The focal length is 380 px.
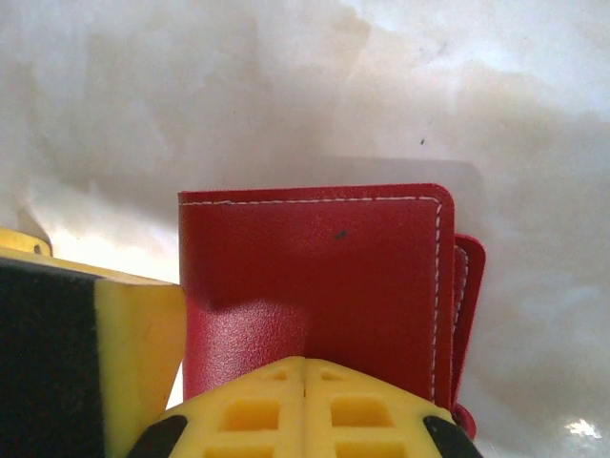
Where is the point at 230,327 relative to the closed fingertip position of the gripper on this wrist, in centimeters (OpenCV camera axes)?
(-1.9, -1.2, 0.1)

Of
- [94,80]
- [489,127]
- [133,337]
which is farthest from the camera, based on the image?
[94,80]

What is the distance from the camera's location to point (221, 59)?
9.8 cm

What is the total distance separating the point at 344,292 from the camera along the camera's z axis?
0.279 feet

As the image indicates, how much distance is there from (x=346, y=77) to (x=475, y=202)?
4.1 cm

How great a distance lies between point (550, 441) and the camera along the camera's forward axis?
82 millimetres

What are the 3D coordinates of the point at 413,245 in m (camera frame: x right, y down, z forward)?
(0.023, 0.003, 0.080)

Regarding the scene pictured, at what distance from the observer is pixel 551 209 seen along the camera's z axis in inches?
3.00

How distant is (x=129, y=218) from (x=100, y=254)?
0.018 meters

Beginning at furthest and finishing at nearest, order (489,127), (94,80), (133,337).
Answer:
(94,80) > (489,127) > (133,337)

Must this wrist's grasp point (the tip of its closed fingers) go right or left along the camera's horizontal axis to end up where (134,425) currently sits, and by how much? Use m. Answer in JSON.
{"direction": "left", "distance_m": 0.027}

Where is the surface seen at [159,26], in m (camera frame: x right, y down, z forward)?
(-0.040, -0.057, 0.103)

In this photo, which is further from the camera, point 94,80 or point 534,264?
point 94,80

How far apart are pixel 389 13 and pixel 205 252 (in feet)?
0.228

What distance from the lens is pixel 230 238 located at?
91 millimetres

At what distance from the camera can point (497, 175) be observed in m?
0.079

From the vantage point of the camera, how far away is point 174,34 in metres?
0.102

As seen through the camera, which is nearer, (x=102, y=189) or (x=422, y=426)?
(x=422, y=426)

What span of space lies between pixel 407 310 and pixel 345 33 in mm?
64

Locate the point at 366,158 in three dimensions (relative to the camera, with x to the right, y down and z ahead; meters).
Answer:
(0.014, -0.017, 0.088)

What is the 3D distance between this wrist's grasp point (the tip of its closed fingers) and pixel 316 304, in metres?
0.020

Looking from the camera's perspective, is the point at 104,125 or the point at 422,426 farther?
the point at 104,125

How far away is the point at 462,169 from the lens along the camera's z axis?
0.081 meters

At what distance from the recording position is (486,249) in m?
0.082

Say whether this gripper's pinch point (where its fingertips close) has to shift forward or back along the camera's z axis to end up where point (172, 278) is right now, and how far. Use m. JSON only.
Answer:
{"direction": "forward", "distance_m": 0.020}
